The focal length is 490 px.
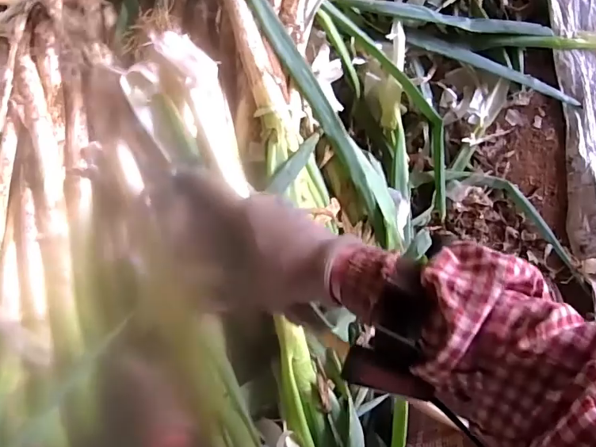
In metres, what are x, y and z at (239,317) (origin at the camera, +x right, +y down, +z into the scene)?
(-0.060, 0.097, 0.498)

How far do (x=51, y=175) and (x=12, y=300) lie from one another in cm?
13.2

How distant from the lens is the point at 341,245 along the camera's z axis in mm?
342

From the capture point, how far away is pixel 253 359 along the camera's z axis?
0.49m

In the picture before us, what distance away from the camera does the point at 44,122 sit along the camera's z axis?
1.445ft

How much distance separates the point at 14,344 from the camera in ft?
1.32

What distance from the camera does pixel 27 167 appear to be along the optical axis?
0.44m

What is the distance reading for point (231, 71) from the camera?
1.881 feet

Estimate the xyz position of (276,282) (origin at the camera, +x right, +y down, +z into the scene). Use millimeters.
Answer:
(-16, 42, 348)

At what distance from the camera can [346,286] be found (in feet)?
1.07

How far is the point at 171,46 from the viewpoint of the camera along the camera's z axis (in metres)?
0.46

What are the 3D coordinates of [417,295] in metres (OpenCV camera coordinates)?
(0.076, 0.042, 0.299)

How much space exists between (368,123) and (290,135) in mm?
385

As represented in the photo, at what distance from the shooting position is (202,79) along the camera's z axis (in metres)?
0.46
